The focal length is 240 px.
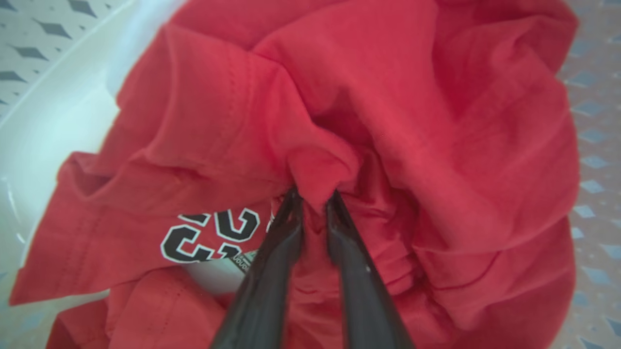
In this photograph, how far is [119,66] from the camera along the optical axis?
0.361ft

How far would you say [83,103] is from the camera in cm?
10.7

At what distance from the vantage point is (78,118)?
0.352ft

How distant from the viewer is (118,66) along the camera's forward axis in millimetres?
110

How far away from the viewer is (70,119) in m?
0.106

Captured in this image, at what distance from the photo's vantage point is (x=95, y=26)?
103 millimetres
